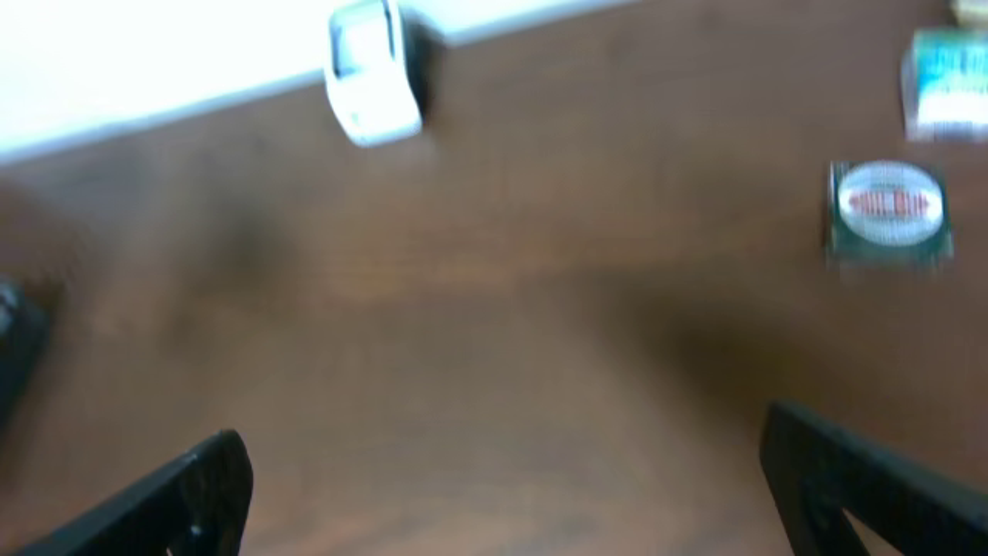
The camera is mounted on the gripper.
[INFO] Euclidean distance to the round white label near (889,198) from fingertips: 36.7 cm
